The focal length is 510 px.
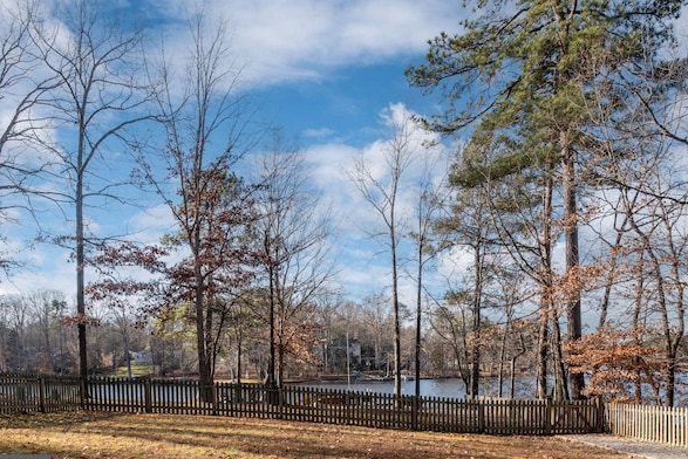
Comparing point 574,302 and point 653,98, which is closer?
point 653,98

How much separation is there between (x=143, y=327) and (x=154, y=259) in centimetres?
210

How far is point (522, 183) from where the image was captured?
17031 millimetres

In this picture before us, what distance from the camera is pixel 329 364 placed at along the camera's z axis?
205ft

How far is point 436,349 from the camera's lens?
42.5 m

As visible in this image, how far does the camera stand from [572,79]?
40.6 feet

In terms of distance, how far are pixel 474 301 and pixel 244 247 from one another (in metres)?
10.9

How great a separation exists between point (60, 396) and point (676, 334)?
15.8 meters

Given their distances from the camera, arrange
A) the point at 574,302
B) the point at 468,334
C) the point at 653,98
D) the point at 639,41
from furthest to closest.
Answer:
the point at 468,334
the point at 574,302
the point at 639,41
the point at 653,98

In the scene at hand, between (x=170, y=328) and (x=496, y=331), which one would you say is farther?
(x=170, y=328)

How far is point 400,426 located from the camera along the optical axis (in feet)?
43.5

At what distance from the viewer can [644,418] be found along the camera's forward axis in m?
12.3

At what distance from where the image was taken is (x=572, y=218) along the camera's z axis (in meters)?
13.5

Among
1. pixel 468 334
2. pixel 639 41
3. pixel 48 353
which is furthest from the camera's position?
pixel 48 353

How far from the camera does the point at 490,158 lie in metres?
16.6

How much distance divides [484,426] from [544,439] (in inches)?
59.7

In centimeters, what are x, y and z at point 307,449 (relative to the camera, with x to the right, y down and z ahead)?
(-59, 357, 822)

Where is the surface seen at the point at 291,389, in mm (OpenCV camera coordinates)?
(-1429, 4332, 13688)

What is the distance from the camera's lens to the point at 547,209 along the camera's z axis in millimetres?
15957

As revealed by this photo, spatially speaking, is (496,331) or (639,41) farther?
(496,331)

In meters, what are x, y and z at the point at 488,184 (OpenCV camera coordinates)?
(4.72, -1.47, 16.59)

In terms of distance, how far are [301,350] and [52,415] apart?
974 centimetres

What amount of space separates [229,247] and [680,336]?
43.6 ft
